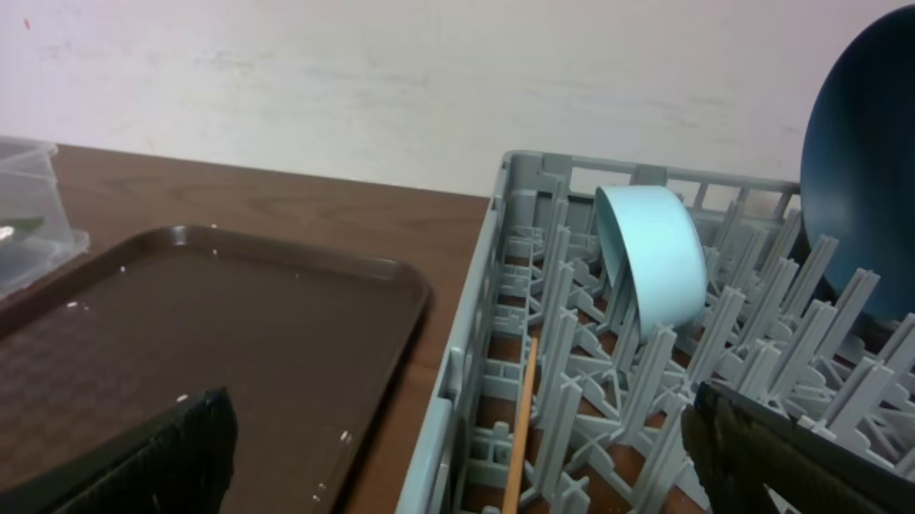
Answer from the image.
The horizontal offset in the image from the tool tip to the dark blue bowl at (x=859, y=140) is 32.5 cm right.
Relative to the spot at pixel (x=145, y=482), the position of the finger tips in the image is higher.
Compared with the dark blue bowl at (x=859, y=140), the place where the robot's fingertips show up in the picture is lower.
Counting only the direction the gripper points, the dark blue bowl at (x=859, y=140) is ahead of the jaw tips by 30.5 cm.
